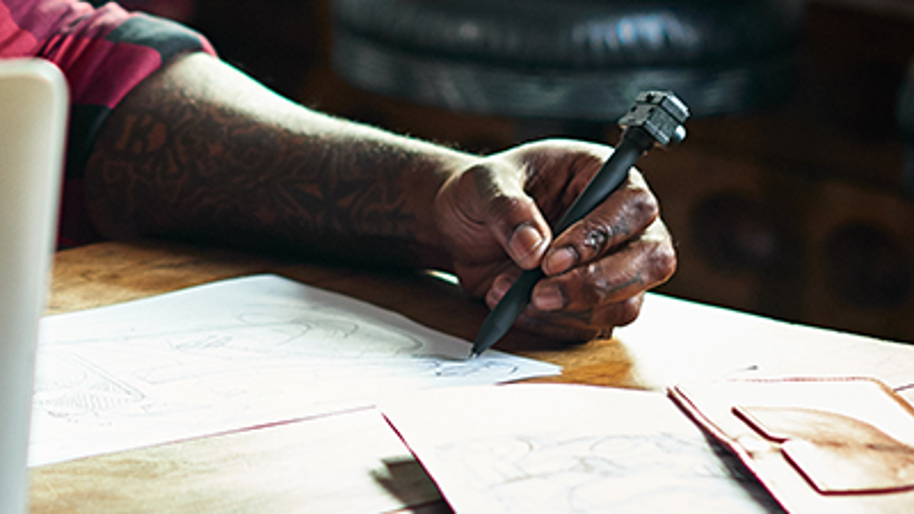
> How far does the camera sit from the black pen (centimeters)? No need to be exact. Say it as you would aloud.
Ninety-one centimetres
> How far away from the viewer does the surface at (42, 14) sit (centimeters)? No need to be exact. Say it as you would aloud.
One hundred eighteen centimetres
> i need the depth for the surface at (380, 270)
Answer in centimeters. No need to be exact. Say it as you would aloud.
One hundred three centimetres
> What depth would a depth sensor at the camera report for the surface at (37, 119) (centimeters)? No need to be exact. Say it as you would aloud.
Fifty-eight centimetres
